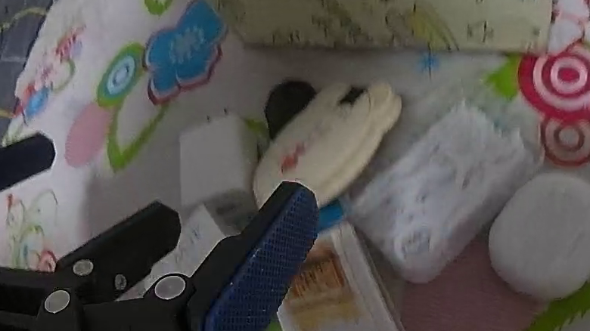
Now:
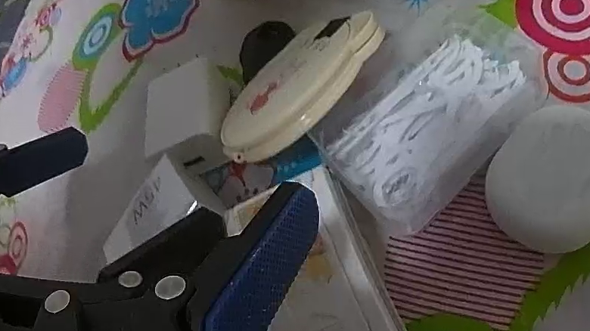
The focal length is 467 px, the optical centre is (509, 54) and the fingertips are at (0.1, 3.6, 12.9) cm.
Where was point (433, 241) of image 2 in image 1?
[443, 288]
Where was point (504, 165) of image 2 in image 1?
[505, 225]
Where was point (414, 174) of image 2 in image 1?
[427, 231]
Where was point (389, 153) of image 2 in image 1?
[406, 211]
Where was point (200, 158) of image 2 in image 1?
[233, 206]
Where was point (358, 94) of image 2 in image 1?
[378, 158]
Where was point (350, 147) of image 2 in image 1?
[372, 206]
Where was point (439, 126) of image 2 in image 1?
[449, 190]
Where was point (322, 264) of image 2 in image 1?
[351, 307]
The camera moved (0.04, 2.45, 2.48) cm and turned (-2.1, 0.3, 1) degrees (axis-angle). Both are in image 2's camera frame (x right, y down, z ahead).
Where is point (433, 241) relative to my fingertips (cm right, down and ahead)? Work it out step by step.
Match in image 1: (443, 288)
Lens distortion: too large to triangulate
Depth by eye ≈ 16.0 cm
Right of the camera ≈ -2.8 cm
Down from the camera ≈ 6.8 cm
Offset = (right, down, depth) - fingertips = (-2.8, 6.8, 16.0) - (0.1, 3.6, 12.9) = (-2.9, 3.2, 3.1) cm
Between the fingers? no
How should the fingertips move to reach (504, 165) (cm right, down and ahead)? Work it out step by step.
Match in image 1: (505, 225)
Lens distortion: too large to triangulate
Depth by eye ≈ 15.9 cm
Right of the camera = (x - centre x) × depth / focal length = (504 - 509) × 15.9 / 467 = -0.2 cm
Down from the camera = (y - centre y) × depth / focal length = (165 - 54) × 15.9 / 467 = 3.8 cm
Offset = (right, down, depth) - fingertips = (-0.2, 3.8, 15.9) - (0.1, 3.6, 12.9) = (-0.3, 0.2, 3.0) cm
Between the fingers? no
